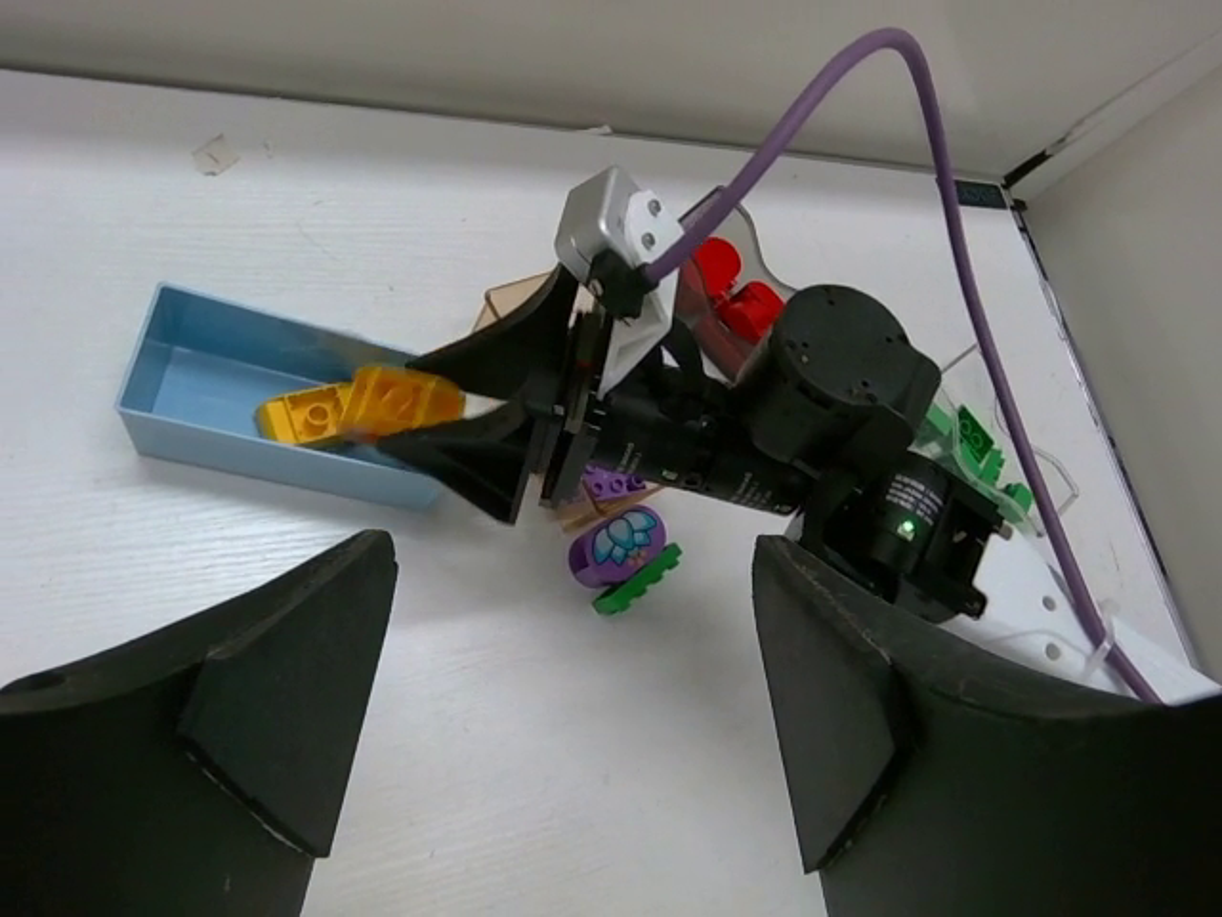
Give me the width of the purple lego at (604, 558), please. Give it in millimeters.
It's about 39 mm across.

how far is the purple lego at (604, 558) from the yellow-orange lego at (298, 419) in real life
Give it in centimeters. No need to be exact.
Around 21 cm.

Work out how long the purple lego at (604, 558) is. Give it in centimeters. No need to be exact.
About 7 cm.

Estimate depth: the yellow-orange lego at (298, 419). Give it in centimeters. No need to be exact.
45 cm.

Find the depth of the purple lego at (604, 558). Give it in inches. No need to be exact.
Depth: 19 in.

